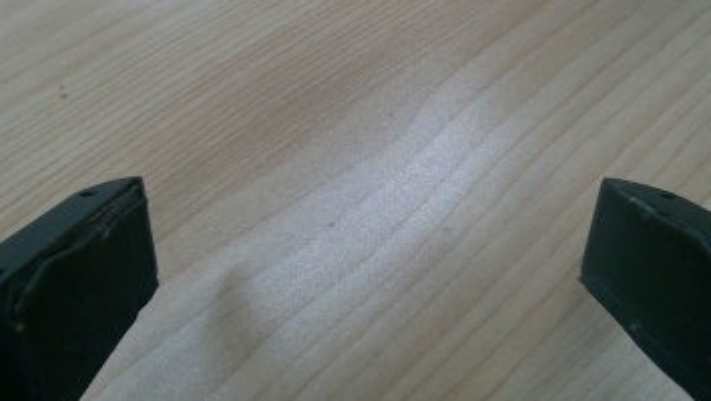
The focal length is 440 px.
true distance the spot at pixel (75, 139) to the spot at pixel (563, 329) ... 15.4 centimeters
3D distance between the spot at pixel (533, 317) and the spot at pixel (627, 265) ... 3.5 centimeters
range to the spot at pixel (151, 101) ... 14.2 centimeters
